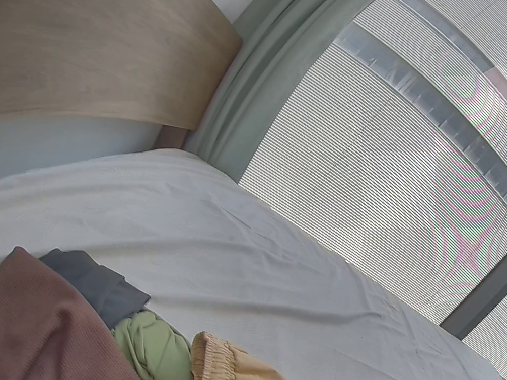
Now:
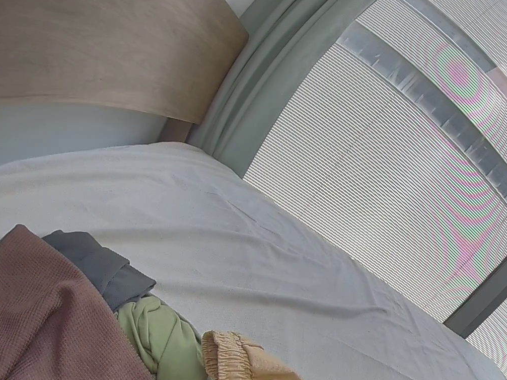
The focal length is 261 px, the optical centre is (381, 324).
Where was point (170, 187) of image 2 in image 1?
[165, 196]
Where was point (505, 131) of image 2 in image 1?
[502, 131]
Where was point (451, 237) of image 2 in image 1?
[448, 238]
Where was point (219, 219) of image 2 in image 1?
[214, 227]
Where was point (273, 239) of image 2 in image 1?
[268, 245]
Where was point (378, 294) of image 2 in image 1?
[374, 296]
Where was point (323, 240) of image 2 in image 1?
[320, 243]
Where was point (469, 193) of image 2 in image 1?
[466, 193]
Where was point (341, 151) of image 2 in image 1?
[336, 153]
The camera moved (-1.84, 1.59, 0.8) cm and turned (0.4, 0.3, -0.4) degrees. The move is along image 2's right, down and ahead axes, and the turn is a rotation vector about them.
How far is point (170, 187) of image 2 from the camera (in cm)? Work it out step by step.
Match in image 1: (165, 196)
Lens distortion: too large to triangulate
Depth by eye: about 44.8 cm
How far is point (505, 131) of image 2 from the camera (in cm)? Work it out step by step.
Match in image 1: (502, 131)
Lens distortion: too large to triangulate
Depth by eye: about 102.5 cm
